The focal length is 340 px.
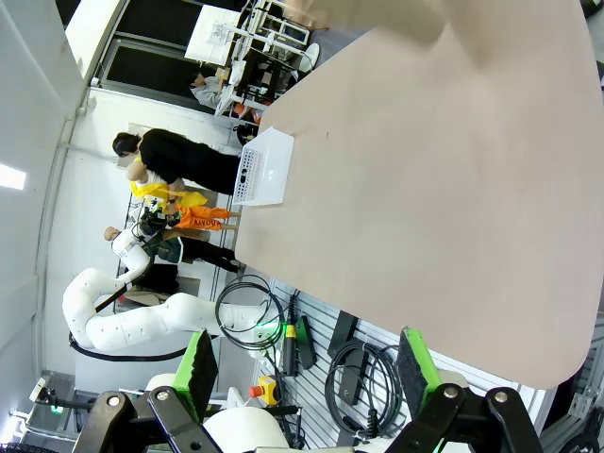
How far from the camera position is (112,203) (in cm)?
376.2

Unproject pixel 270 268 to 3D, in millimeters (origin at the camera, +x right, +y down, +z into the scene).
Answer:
(-91, 84, 921)

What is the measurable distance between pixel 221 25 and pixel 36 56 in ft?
5.677

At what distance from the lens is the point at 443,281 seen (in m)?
0.404

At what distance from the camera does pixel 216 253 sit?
3782 millimetres

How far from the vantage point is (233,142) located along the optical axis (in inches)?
170.71

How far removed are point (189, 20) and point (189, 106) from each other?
52.79 inches

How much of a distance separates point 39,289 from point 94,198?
1.334 m

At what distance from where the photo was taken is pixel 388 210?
524mm

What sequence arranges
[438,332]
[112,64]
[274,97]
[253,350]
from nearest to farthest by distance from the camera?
[438,332] → [253,350] → [274,97] → [112,64]

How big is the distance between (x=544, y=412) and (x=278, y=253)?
0.702m

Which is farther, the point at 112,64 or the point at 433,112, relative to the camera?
the point at 112,64

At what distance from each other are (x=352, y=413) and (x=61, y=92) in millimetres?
3814

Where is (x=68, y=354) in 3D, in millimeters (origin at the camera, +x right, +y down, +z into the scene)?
(-3094, 1534, 3561)

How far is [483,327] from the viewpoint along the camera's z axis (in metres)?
0.337

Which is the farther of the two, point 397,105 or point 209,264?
point 209,264

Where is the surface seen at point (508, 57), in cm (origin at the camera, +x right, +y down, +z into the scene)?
(26.3, -23.3, 34.2)

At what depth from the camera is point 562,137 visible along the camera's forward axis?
0.276m

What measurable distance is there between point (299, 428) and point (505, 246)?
730mm

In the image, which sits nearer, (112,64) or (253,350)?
(253,350)

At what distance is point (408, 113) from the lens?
513 millimetres

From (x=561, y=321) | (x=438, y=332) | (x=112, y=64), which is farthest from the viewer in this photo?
(x=112, y=64)

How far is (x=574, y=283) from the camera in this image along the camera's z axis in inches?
9.83
